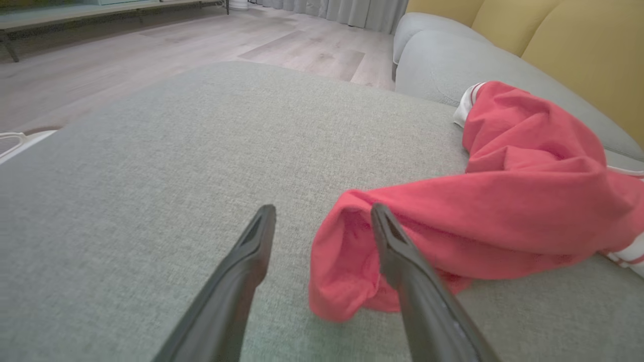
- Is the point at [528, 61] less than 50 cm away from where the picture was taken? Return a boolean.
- False
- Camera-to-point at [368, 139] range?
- Approximately 25.2 cm.
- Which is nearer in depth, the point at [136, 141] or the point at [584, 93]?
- The point at [136, 141].
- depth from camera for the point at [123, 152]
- Approximately 19.8 cm.
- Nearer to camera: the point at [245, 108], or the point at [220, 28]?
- The point at [245, 108].
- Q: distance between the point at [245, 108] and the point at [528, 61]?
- Approximately 160.2 cm.
